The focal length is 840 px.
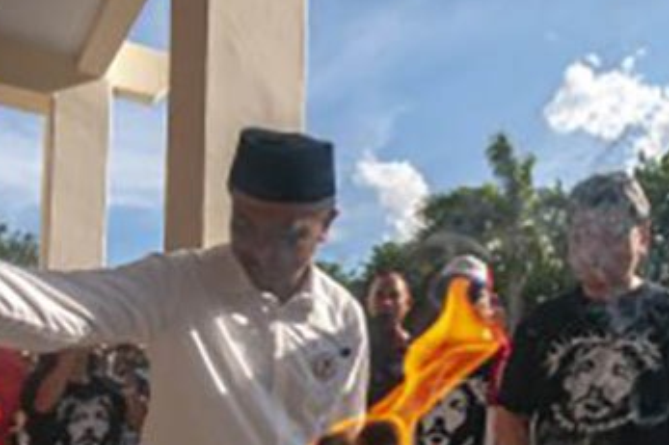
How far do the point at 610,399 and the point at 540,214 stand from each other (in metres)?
30.4

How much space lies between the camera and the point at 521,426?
2.77 m

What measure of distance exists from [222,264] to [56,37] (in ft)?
24.7

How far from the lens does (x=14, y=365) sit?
3967 mm

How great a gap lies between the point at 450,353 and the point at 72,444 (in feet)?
8.23

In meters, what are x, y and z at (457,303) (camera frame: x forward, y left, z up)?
(2.24, -0.34, -0.22)

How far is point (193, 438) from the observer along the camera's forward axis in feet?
7.15

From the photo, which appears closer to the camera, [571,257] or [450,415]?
[571,257]

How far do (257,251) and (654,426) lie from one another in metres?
1.31

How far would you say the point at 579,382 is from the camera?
2604 millimetres

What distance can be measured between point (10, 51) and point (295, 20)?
5906 mm

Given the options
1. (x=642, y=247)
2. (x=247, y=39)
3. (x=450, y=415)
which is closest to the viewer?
(x=642, y=247)

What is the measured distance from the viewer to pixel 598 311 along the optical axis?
267 cm

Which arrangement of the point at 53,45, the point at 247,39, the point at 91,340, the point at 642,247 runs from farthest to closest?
1. the point at 53,45
2. the point at 247,39
3. the point at 642,247
4. the point at 91,340

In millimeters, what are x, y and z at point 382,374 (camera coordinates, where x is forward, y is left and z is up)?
(3830, -226, -707)

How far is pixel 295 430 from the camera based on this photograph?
2.22 metres

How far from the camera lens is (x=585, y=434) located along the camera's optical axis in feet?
8.38

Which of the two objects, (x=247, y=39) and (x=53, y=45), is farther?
(x=53, y=45)

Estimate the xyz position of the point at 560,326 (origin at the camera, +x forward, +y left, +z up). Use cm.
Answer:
(273, -75, -35)

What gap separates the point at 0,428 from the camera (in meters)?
3.81

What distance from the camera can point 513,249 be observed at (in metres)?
30.9

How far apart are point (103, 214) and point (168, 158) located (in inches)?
188

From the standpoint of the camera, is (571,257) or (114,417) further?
(114,417)
